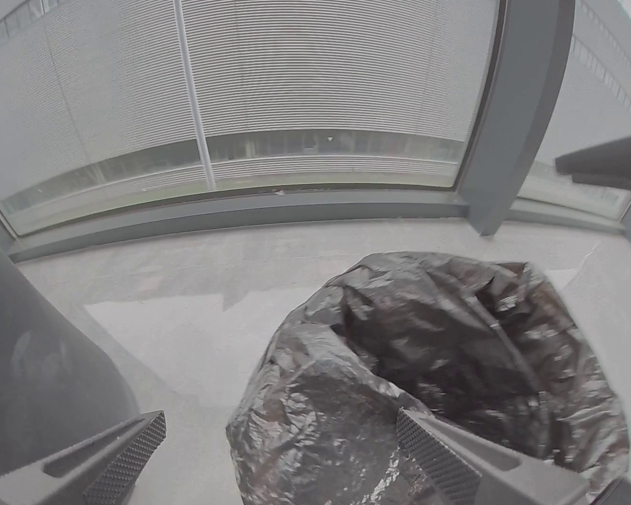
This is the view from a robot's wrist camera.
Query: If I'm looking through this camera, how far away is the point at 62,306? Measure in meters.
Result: 0.357 m
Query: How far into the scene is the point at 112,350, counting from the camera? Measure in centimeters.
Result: 30.8 cm
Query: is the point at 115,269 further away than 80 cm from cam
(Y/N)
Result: N
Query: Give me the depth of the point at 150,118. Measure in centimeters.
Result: 43.9 cm
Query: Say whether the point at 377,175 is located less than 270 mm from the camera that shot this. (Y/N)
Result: N
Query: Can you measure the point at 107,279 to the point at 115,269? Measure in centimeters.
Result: 3.1 cm
